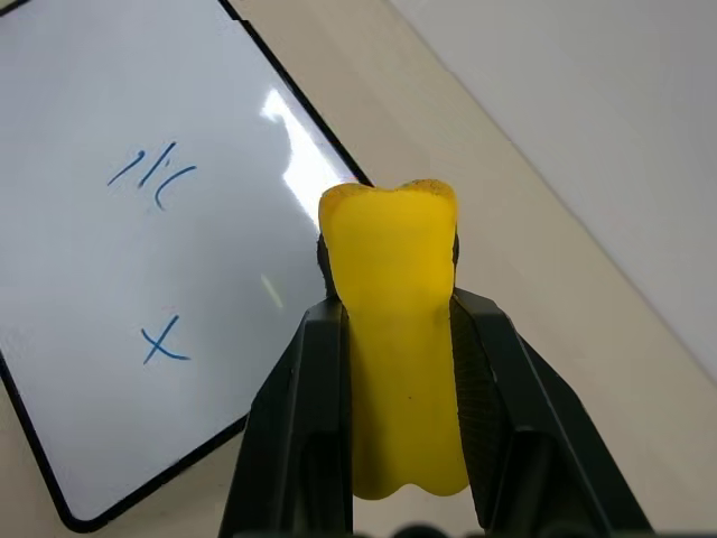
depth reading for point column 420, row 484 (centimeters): 8.8
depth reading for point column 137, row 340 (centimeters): 20.7
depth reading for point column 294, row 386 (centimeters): 6.6
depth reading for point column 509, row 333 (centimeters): 7.5
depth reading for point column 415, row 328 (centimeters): 8.8
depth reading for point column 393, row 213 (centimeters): 9.0
